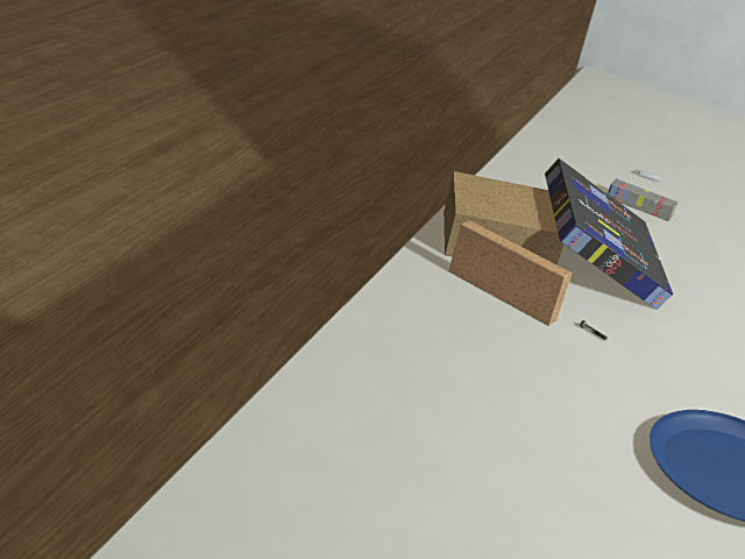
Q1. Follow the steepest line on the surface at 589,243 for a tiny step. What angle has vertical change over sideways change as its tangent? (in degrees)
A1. about 89°

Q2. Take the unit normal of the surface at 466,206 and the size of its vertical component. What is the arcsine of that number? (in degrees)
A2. about 90°

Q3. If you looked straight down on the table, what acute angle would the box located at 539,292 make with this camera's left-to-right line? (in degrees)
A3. about 39°

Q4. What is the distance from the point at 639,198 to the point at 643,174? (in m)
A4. about 0.105 m

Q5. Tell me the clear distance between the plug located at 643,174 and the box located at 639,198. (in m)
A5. about 0.080 m

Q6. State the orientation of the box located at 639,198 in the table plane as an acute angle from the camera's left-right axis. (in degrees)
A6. about 29°

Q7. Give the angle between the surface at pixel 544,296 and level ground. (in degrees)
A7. about 90°

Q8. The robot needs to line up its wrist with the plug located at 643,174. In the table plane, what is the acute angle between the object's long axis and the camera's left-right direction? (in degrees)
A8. about 23°

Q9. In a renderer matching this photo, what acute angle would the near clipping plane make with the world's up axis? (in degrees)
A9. about 29°

